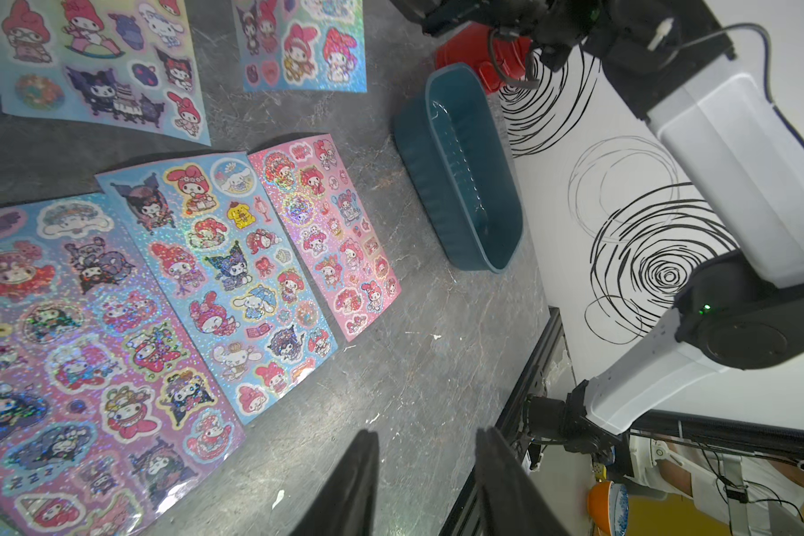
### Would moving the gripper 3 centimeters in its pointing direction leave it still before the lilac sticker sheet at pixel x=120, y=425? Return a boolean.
true

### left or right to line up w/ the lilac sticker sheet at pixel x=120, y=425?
Left, no doubt.

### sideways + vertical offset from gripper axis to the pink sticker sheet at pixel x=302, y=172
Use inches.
To center the pink sticker sheet at pixel x=302, y=172 on the tool axis, the gripper moves 4.2 inches to the left and 1.7 inches up.

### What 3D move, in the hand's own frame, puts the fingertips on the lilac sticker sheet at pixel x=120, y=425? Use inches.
Go 6.6 inches to the left, 2.3 inches down and 1.9 inches forward.

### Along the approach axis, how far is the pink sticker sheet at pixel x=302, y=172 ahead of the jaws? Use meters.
0.206 meters more.

